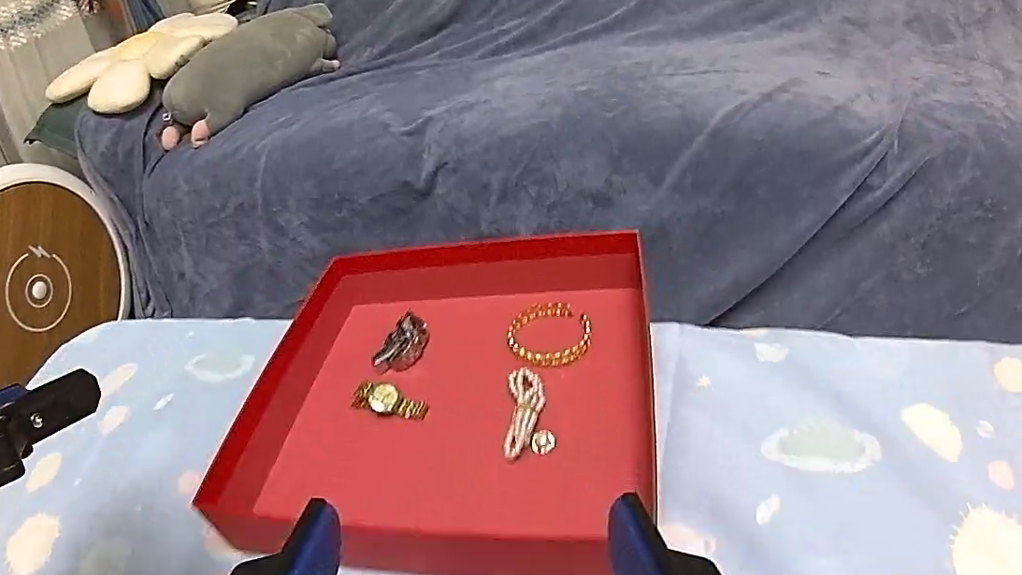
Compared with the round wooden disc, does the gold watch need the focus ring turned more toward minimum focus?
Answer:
yes
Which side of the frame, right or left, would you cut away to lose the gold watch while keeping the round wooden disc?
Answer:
right
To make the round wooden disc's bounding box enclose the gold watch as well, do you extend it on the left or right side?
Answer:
right
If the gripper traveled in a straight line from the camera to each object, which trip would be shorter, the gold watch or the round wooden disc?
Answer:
the gold watch
